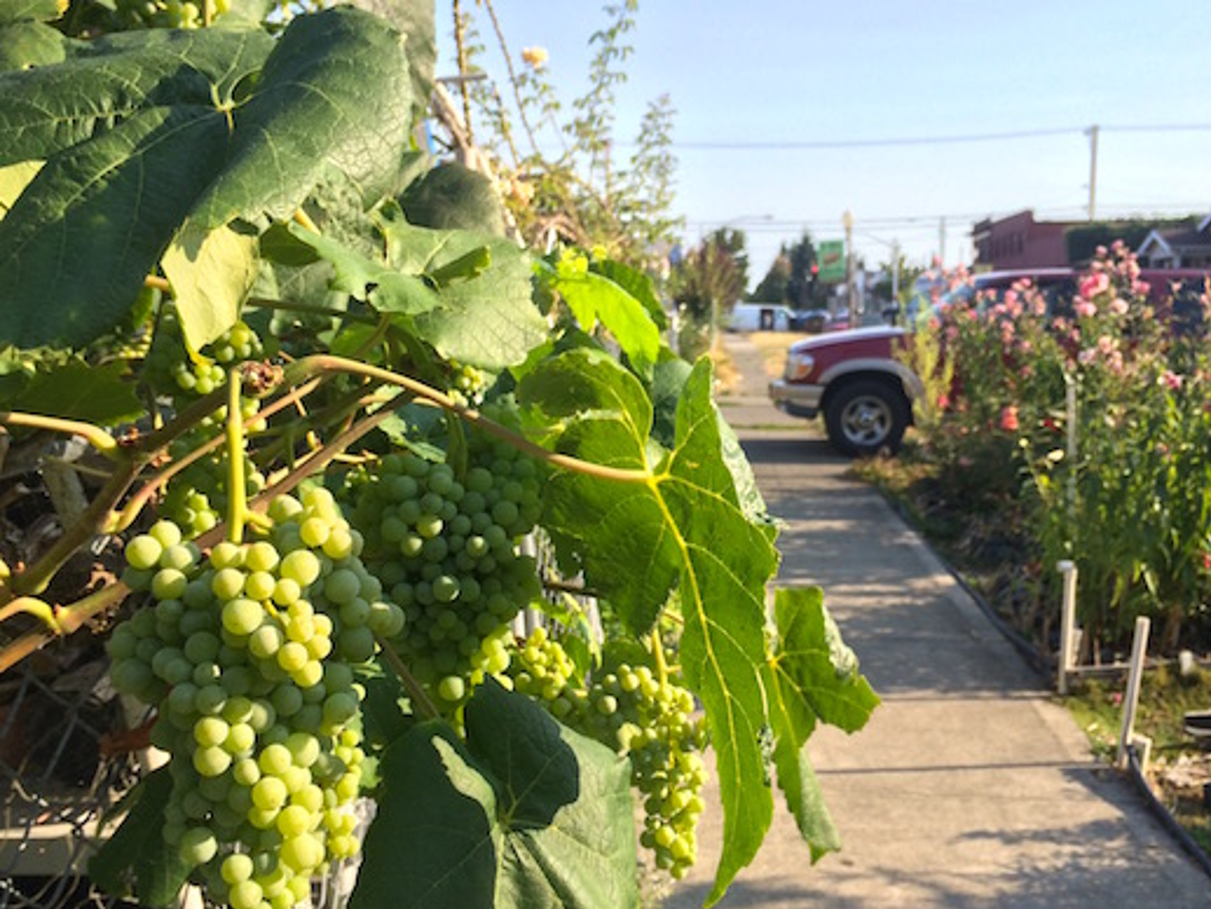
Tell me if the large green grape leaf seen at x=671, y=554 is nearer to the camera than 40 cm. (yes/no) No.
